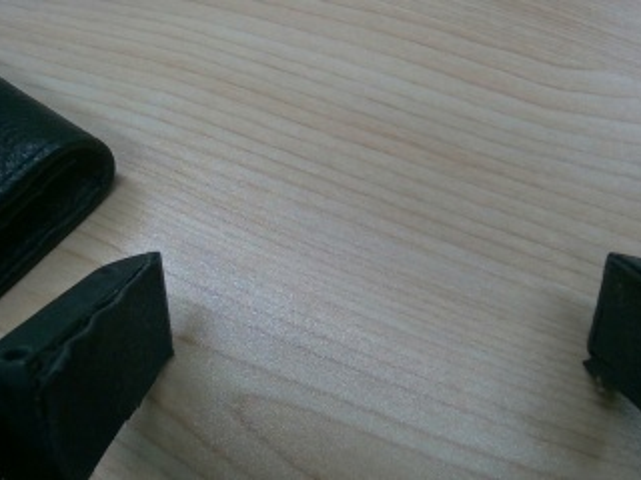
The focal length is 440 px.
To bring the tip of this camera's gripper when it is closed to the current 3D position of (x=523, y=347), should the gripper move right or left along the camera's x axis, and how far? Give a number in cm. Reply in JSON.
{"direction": "right", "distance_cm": 3.1}

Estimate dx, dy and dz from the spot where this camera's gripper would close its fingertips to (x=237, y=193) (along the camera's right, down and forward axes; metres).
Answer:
(-0.035, -0.019, 0.003)

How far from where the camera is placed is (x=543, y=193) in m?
0.110

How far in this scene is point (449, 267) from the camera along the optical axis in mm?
103

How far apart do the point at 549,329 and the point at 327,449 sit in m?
0.055

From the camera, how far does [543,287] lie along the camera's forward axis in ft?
0.326

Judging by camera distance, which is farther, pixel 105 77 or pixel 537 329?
pixel 105 77

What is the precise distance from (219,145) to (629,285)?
0.333ft

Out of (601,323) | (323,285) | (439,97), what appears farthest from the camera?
(439,97)

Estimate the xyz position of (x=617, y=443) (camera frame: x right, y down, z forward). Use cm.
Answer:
(6.0, 4.1, 8.4)

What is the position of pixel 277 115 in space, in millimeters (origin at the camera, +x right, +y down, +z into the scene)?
(-12, -36, 126)

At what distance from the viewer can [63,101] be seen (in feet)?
0.434

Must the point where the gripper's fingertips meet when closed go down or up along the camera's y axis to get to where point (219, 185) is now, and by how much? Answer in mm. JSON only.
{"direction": "up", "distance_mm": 21}

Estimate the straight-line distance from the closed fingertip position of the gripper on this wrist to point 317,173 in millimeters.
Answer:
29

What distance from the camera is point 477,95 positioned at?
127mm

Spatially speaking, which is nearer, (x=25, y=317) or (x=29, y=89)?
(x=25, y=317)

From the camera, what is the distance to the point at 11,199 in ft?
0.311

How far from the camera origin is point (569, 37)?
136 mm

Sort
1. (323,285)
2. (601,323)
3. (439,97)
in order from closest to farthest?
(601,323)
(323,285)
(439,97)

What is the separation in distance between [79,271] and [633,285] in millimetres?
117

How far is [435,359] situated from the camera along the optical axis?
93 millimetres

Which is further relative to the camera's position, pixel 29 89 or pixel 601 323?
pixel 29 89

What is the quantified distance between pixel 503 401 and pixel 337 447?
0.036 meters

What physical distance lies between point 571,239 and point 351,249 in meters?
0.055

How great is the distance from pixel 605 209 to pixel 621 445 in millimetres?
56

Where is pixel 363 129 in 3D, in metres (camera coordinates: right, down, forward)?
(0.012, -0.031, 0.123)

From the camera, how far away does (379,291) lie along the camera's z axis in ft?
0.331
